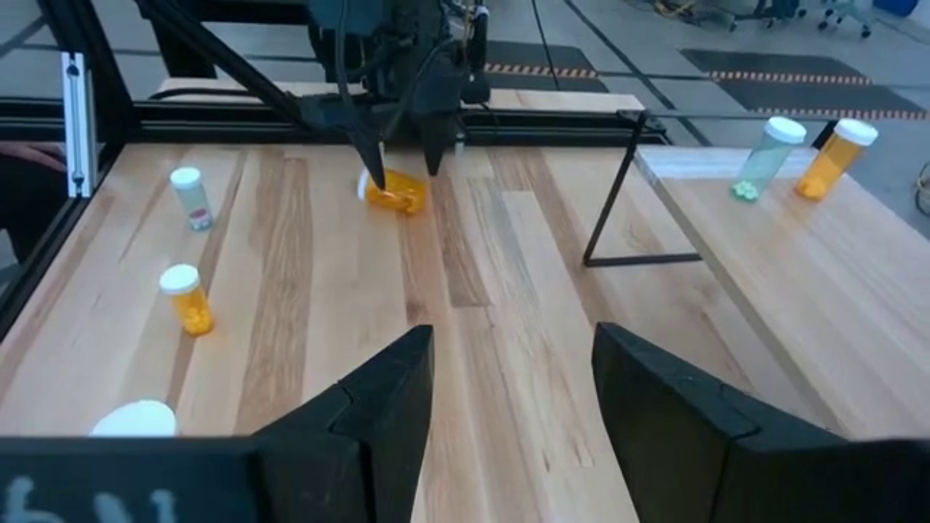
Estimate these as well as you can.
1. If someone accidentally deleted half the image and the white round cap at (x=143, y=419) vanished, which half went, left or right? Format: JSON
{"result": "left"}
2. Coming at the small medicine bottle at (x=179, y=282) from the side opposite the gripper: is that from the left or right in the image? Format: JSON
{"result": "left"}
3. If the small medicine bottle at (x=179, y=282) gets towed away from the middle of the image, which side goes first, right or left? Format: JSON
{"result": "left"}
